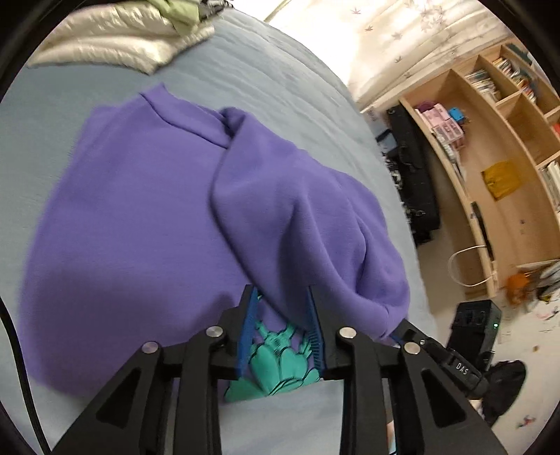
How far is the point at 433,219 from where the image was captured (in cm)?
91.9

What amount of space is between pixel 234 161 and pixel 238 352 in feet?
0.614

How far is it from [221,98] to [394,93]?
53.51 inches

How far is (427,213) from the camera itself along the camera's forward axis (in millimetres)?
907

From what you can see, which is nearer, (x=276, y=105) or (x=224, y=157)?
(x=224, y=157)

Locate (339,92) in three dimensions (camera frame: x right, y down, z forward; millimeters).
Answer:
(270, -646, 775)

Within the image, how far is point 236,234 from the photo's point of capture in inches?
7.23

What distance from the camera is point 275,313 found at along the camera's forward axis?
0.187 meters

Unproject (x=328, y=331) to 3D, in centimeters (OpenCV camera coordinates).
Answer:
(2.0, 3.9, 8.2)

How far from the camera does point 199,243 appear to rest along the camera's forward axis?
17.6 cm

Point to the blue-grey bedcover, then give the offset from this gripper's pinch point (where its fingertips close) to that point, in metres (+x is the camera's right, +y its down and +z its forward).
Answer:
(273, 84), offset (-0.013, -0.404, 0.294)

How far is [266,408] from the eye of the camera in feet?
0.473

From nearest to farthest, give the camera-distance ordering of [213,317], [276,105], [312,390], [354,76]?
[213,317] < [312,390] < [276,105] < [354,76]

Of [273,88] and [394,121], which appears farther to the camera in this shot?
[394,121]

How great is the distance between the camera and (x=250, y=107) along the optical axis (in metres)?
0.336

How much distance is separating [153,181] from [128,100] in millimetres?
148

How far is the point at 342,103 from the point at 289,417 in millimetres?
948

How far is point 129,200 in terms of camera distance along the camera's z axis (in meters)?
0.148

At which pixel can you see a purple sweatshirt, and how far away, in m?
(140, 210), 0.152 m

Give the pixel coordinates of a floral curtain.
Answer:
(403, 35)

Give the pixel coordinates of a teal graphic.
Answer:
[280, 364]

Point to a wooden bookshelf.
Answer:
[490, 147]
